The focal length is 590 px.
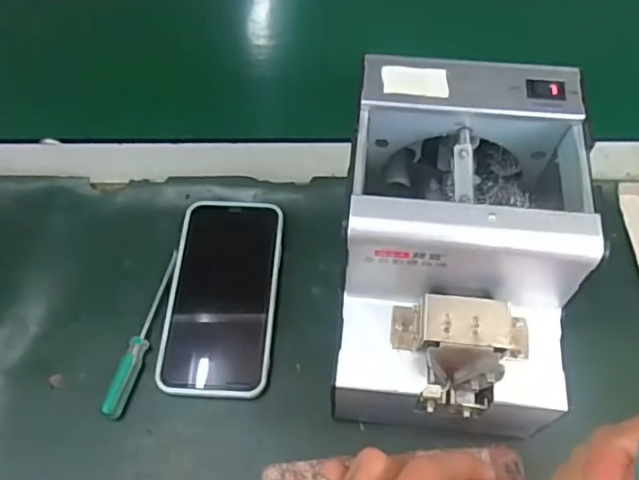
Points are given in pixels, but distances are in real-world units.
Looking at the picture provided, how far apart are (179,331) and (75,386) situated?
0.254 feet

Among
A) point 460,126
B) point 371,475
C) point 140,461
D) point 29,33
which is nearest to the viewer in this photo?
point 371,475

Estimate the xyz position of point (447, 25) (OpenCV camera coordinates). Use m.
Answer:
(0.150, -0.252, 0.693)

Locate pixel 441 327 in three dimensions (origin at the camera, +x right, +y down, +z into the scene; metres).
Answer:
(0.062, 0.045, 0.303)

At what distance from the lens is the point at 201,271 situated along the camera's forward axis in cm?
42.9

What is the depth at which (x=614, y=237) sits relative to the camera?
1.462 ft

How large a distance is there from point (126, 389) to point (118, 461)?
4.5 cm

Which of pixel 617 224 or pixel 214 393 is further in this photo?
pixel 617 224

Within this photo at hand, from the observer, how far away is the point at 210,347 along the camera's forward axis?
0.404 m

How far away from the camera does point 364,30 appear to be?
0.697 meters

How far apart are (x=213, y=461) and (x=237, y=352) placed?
7.1 centimetres

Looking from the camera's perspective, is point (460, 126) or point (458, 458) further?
point (460, 126)

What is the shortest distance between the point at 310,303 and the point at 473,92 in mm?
184

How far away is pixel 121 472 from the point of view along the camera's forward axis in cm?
37.1

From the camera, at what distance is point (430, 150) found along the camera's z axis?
1.222ft

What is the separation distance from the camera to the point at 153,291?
42.3 cm

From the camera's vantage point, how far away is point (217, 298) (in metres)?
0.420

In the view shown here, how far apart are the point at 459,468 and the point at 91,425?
0.783 ft

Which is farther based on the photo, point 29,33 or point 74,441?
point 29,33

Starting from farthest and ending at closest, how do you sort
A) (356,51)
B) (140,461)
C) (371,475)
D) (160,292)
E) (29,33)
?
(29,33), (356,51), (160,292), (140,461), (371,475)

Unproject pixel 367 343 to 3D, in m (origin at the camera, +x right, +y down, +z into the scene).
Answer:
(0.027, 0.057, 0.326)

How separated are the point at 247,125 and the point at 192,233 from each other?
41.62 inches

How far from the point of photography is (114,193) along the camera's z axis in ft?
1.527
